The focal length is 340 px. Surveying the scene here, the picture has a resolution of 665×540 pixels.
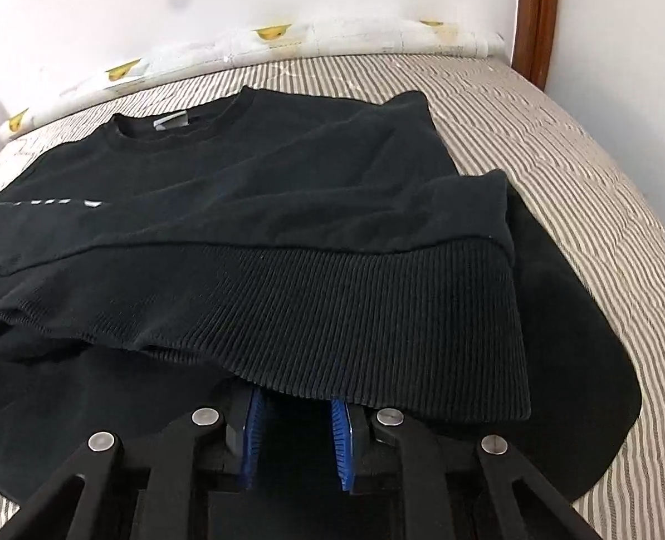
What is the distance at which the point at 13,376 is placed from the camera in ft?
0.458

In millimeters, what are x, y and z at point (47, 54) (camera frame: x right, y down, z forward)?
(-476, -372, 349)

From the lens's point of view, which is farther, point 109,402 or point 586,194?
point 586,194

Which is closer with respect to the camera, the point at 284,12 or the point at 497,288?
the point at 497,288

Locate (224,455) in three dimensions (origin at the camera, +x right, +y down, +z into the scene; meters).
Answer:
(-0.024, 0.043, 0.069)

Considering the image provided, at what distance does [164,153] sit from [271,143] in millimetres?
100

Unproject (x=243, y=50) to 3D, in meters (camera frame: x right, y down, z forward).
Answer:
(-0.119, -0.311, 0.406)

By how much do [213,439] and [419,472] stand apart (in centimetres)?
4.8

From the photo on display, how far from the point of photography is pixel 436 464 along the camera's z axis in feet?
0.216

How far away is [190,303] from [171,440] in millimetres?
71

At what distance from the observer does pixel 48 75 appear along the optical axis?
0.377 meters

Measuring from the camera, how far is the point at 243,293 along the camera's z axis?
13.6 centimetres

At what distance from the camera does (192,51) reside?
0.405m

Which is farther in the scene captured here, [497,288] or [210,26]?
[210,26]

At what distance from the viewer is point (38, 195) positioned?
0.820 feet

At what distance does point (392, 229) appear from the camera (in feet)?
0.560

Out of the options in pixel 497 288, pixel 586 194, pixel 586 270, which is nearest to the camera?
pixel 497 288

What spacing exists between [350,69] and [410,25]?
0.522 ft

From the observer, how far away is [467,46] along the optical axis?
0.424 m

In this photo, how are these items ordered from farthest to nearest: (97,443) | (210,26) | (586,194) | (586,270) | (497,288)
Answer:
1. (210,26)
2. (586,194)
3. (586,270)
4. (497,288)
5. (97,443)

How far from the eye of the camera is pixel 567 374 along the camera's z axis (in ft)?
0.460

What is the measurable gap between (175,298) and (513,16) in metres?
0.675

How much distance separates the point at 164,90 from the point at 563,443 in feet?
1.812
